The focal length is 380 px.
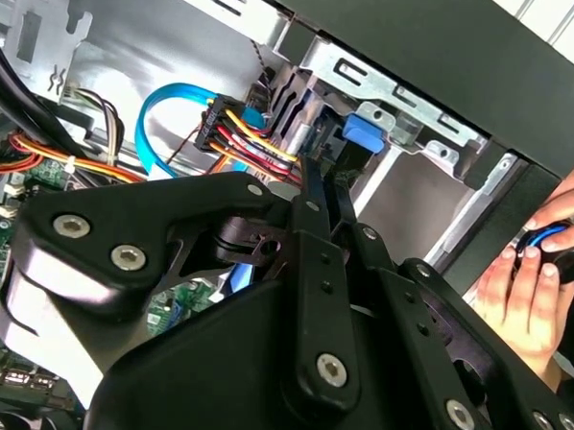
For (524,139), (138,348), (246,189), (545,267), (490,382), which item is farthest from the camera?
(545,267)

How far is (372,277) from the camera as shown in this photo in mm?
101

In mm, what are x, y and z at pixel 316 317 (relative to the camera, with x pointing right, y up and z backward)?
(6, -20, -74)

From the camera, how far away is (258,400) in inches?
2.42

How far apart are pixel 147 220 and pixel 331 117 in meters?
0.102

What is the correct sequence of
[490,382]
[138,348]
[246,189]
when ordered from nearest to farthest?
[138,348], [490,382], [246,189]

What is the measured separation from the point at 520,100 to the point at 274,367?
134 millimetres

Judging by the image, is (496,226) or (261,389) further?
(496,226)

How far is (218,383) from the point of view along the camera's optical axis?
0.201 ft

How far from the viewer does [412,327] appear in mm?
82

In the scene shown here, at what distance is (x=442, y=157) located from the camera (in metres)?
0.163

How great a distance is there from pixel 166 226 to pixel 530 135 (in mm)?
141

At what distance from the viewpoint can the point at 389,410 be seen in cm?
7.1

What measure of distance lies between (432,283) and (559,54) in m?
0.096

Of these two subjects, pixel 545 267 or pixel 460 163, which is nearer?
pixel 460 163

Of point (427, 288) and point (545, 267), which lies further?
point (545, 267)

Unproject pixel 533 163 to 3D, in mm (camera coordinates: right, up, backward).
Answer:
(101, 21, -154)

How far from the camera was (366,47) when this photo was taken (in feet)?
0.411

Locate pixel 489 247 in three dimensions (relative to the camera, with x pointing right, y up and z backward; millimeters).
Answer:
(91, -14, -169)

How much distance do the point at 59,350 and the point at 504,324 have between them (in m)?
0.424

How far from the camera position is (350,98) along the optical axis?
154 millimetres

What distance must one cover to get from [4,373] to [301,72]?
380mm

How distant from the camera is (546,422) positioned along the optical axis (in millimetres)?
77
